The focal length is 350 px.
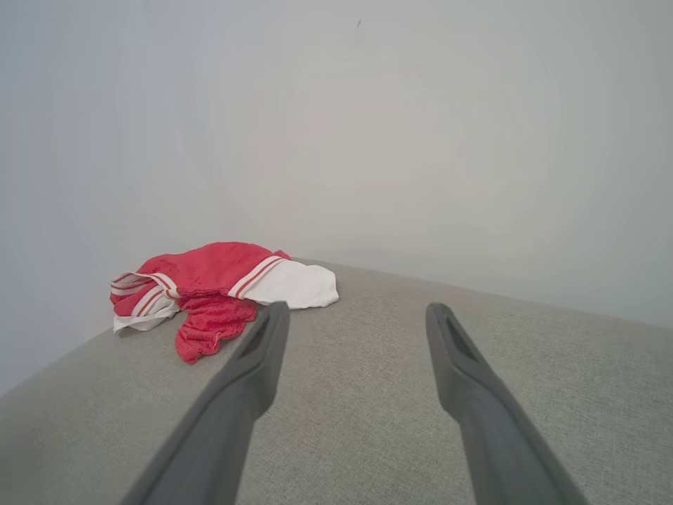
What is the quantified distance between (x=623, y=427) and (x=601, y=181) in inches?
12.45

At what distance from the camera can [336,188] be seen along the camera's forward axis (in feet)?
2.18

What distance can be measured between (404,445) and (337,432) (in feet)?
0.17

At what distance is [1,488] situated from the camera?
0.29 meters

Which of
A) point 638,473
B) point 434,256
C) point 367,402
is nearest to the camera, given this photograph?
point 638,473

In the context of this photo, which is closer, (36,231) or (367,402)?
(367,402)

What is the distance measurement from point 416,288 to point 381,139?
26.8cm

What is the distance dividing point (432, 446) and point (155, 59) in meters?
0.95

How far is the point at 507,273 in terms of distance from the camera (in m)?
0.54

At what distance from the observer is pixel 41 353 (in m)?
0.79

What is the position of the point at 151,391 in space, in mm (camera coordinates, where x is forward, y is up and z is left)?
(351, -139, 184)

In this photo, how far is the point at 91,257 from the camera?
2.760 ft

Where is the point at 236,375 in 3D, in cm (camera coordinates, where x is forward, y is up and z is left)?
(7.9, -2.8, 2.2)

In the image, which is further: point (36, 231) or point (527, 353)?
point (36, 231)

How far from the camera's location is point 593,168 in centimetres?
41.5

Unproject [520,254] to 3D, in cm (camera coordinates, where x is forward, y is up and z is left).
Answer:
(51.6, -0.3, -28.1)

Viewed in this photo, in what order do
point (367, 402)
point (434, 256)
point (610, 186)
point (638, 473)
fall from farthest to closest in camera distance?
point (434, 256) → point (610, 186) → point (367, 402) → point (638, 473)

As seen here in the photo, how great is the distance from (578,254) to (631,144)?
0.512ft

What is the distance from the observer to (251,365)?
0.08m

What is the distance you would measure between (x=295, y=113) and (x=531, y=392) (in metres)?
0.58

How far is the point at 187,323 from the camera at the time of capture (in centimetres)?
40.9

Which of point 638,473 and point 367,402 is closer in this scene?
point 638,473

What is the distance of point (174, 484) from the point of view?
0.190ft
